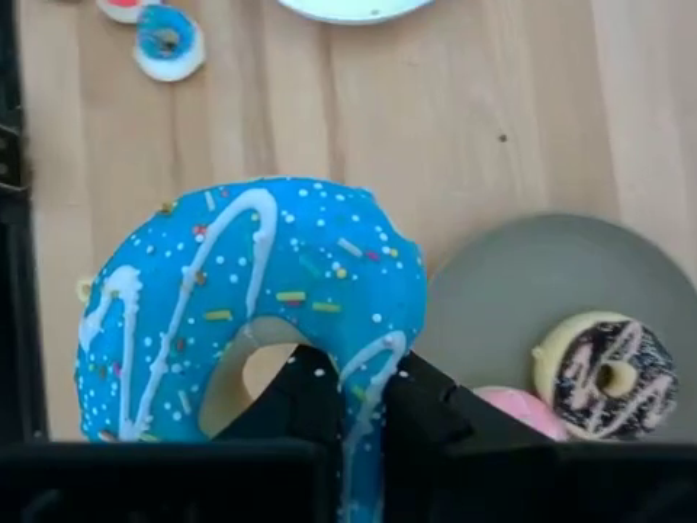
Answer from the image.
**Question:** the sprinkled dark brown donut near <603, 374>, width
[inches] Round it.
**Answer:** 3 in.

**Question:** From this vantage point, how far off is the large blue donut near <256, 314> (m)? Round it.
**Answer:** 0.09 m.

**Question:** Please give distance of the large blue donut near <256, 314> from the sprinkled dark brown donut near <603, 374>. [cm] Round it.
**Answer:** 30 cm.

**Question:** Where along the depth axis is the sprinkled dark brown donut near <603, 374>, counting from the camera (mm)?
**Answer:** 297 mm.

